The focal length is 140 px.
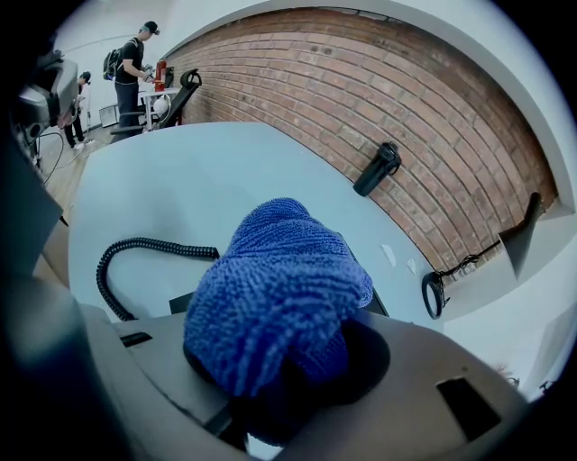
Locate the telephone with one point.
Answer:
[184, 302]

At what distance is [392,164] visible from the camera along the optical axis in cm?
34.4

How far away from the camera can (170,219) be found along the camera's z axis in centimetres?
17.1

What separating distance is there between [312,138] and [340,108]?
0.573ft

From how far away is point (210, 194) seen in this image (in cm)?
22.8

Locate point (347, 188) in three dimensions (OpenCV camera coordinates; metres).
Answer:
(0.213, -0.147, 0.463)

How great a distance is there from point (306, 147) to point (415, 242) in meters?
0.64

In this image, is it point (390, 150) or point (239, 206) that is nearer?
point (239, 206)

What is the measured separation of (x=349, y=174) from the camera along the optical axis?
1.708ft

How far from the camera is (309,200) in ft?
1.07

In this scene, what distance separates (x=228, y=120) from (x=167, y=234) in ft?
3.56

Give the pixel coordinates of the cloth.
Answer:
(275, 288)

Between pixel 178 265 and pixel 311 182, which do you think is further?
pixel 311 182

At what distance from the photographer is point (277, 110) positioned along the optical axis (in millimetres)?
571

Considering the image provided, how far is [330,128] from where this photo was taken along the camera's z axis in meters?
0.48

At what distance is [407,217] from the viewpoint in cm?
43.5

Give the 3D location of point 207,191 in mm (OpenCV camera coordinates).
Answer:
(-152, -70, 229)

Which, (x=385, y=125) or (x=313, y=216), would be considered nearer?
(x=313, y=216)
